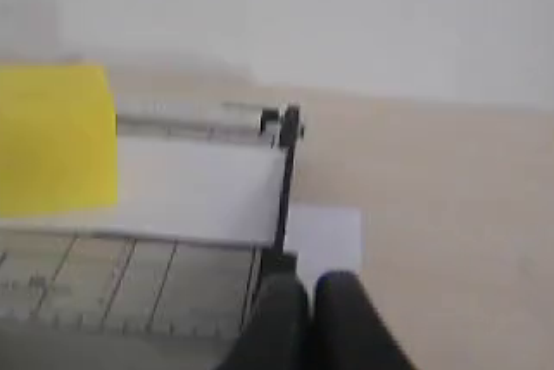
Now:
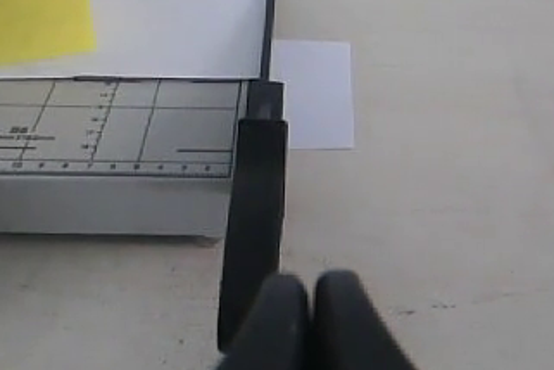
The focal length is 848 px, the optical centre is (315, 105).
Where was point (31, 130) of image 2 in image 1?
[50, 282]
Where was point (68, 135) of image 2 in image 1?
[84, 290]
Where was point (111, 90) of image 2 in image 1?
[129, 249]
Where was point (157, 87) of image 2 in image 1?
[174, 249]
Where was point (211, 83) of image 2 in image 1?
[226, 250]
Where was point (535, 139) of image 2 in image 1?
[536, 322]
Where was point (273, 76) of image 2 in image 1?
[287, 247]
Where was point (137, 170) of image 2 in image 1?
[148, 328]
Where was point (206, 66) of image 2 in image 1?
[221, 228]
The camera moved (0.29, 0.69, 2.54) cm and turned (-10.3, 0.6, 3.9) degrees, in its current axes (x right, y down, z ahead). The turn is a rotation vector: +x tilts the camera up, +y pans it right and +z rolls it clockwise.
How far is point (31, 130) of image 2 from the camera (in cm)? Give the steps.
In image 1: (50, 282)
Lens distortion: small
Corrected for the turn = (50, 282) rotated by (10.3, -0.6, -3.9) degrees = (54, 145)
Disparity in x = 54 - 31 = 23 px
Pixels from centre = 54 - 315 = -261 px
Depth = (focal length * move right - pixels from centre * move ahead) / disparity = (848 * 0.29 - (-261) * 2.54) / 23 = (245.92 - (-662.94)) / 23 = 908.86 / 23 = 39.5 cm
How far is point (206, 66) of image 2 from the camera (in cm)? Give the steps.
In image 1: (221, 228)
Lens distortion: small
Corrected for the turn = (221, 228) rotated by (10.3, -0.6, -3.9) degrees = (216, 81)
Disparity in y = 81 - 66 = 15 px
Pixels from centre = 81 - 105 = -24 px
Depth = (focal length * move down - pixels from centre * move ahead) / disparity = (848 * 0.69 - (-24) * 2.54) / 15 = (585.12 - (-60.96)) / 15 = 646.08 / 15 = 43.1 cm
